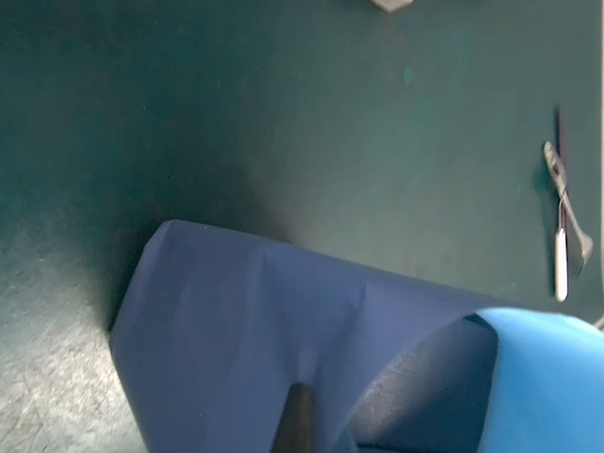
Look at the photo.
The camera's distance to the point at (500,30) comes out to 407 mm.
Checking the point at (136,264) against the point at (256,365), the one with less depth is the point at (256,365).
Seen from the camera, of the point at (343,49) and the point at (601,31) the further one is the point at (601,31).
